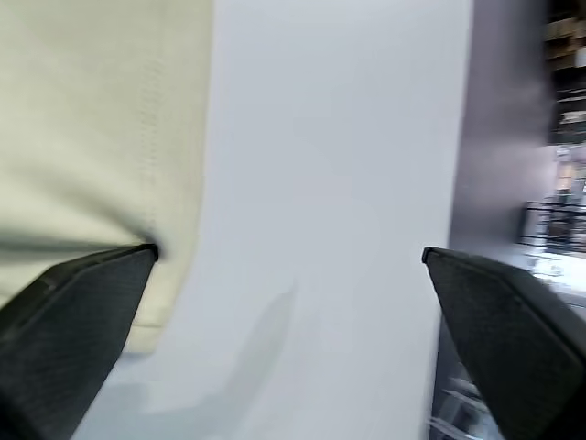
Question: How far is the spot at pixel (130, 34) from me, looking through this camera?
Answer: 7.5 centimeters.

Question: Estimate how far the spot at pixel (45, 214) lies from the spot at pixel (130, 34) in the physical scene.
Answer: 5.3 centimeters.

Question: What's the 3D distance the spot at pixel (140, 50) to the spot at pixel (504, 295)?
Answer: 11.1 centimeters.

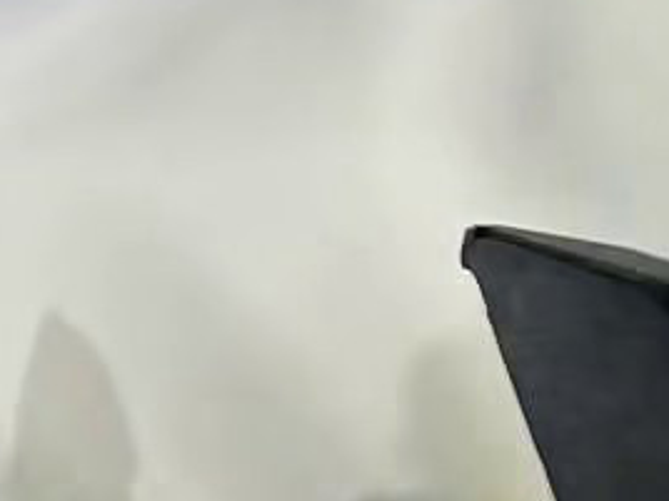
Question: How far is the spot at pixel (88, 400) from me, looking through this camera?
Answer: 14.7 centimeters.

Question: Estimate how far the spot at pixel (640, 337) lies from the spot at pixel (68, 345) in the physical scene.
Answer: 11.3 centimeters.

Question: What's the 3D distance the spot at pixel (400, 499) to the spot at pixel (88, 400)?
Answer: 6.3 centimeters.

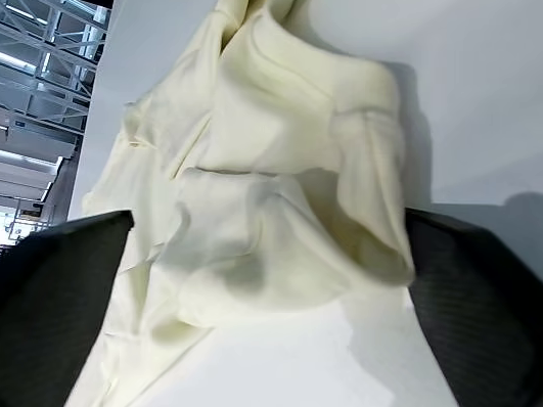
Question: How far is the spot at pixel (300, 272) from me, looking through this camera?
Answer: 8.0 centimeters.

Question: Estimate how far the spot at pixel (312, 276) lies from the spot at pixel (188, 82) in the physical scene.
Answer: 17.6 centimeters.

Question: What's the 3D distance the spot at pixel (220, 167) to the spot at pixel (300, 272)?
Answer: 8.6 centimeters.

